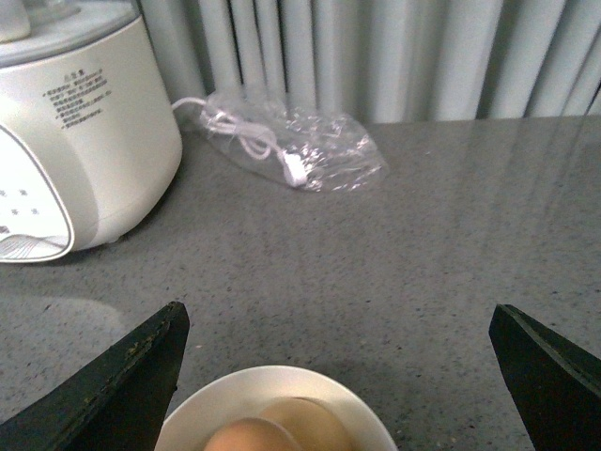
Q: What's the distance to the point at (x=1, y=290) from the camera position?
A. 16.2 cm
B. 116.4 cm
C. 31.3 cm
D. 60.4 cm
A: C.
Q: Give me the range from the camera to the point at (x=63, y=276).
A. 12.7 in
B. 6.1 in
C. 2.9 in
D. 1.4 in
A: A.
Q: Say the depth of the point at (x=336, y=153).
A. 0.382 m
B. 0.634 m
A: A.
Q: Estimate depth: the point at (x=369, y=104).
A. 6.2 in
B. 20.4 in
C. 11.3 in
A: B.
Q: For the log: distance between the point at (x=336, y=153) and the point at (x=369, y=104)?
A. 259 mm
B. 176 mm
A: B.
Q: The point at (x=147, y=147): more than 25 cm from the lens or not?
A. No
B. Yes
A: B.
